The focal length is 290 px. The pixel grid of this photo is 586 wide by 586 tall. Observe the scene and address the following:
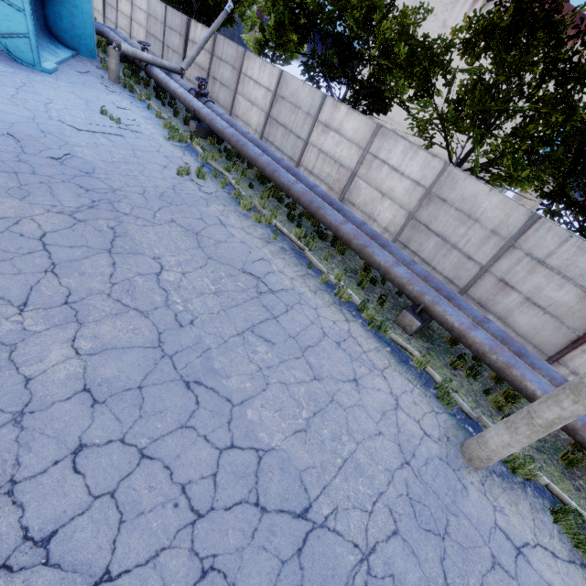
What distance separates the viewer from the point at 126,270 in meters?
5.66

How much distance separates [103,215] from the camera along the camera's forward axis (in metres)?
6.60

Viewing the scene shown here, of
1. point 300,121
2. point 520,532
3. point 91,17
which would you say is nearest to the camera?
point 520,532

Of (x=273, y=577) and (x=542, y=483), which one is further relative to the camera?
(x=542, y=483)

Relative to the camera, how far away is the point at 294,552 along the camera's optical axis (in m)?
3.42

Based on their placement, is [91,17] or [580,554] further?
[91,17]

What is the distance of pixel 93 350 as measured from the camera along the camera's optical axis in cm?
426

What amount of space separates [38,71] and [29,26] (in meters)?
1.40

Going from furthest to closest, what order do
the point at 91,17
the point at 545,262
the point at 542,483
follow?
the point at 91,17 → the point at 545,262 → the point at 542,483

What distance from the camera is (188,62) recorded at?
15516 mm

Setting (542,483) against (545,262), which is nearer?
(542,483)

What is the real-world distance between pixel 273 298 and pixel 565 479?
726cm

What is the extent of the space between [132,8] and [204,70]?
1110 cm

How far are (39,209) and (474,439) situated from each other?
9609mm

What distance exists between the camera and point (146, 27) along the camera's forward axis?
1997 centimetres

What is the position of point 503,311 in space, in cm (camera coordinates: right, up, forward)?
(633, -57, 883)

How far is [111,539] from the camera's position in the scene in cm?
292

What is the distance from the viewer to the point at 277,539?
3449mm

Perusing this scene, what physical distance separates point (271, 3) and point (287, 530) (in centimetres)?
2641

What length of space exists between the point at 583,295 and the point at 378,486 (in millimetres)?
7451

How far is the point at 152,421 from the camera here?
12.7ft

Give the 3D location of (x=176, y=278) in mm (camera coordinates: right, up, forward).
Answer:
(-2398, 292, 6020)

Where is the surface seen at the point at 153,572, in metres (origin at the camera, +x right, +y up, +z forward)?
(-1.37, -2.74, 2.87)
